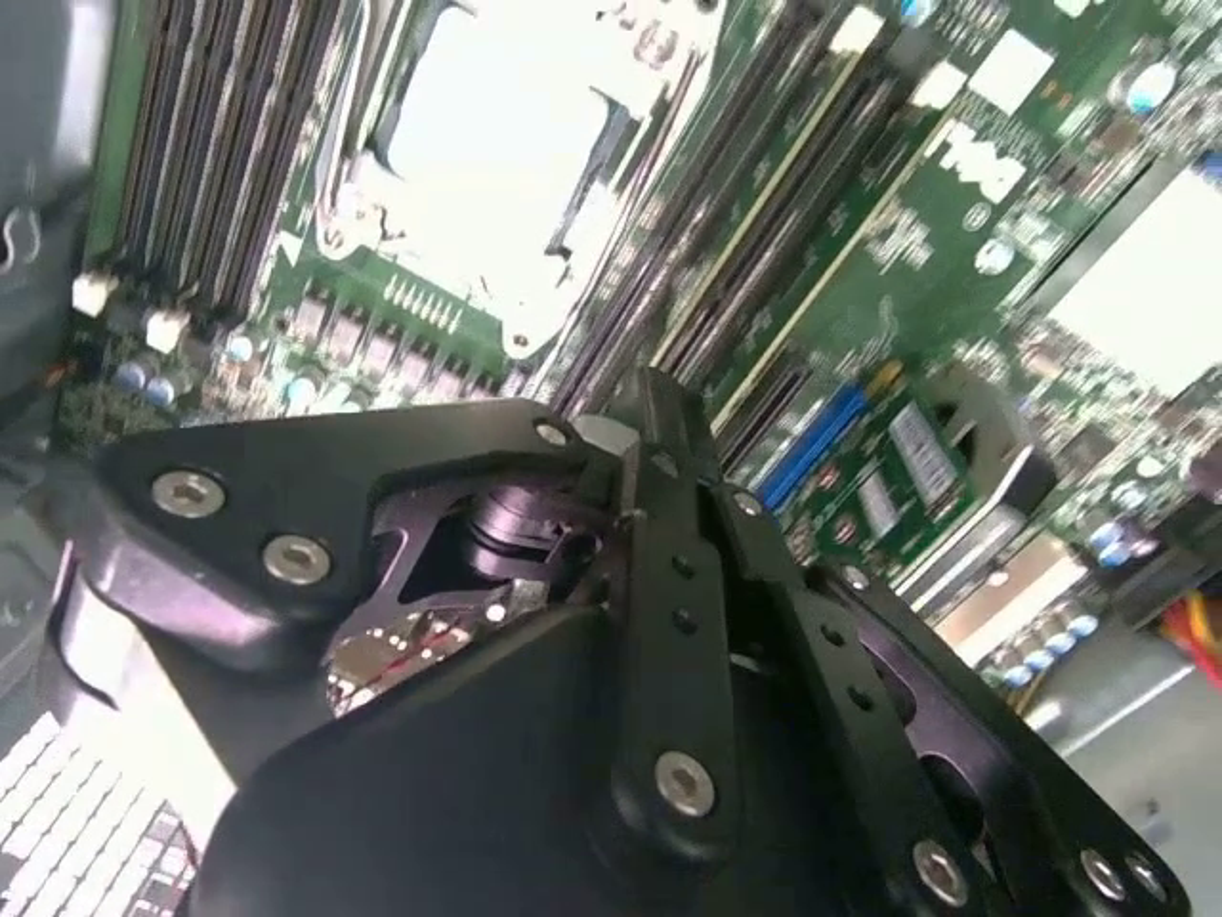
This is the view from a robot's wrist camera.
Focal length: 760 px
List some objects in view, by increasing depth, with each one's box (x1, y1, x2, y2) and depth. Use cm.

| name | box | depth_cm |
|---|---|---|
| black memory slot | [160, 0, 241, 288] | 17.6 |
| black memory slot | [670, 65, 915, 388] | 17.9 |
| black memory slot | [132, 0, 206, 273] | 18.0 |
| black memory slot | [120, 0, 193, 269] | 18.0 |
| black memory slot | [218, 2, 340, 317] | 18.0 |
| black memory slot | [191, 2, 302, 306] | 18.2 |
| black memory slot | [655, 19, 840, 371] | 18.3 |
| black memory slot | [149, 4, 220, 271] | 18.7 |
| black memory slot | [178, 4, 288, 288] | 18.9 |
| green expansion card | [57, 0, 1222, 619] | 19.2 |
| black memory slot | [212, 2, 323, 313] | 20.1 |
| black memory slot | [716, 350, 811, 474] | 20.5 |
| blue expansion slot | [758, 384, 869, 512] | 20.6 |
| red and yellow wire | [1161, 592, 1222, 690] | 20.7 |
| black memory slot | [552, 6, 810, 413] | 21.2 |

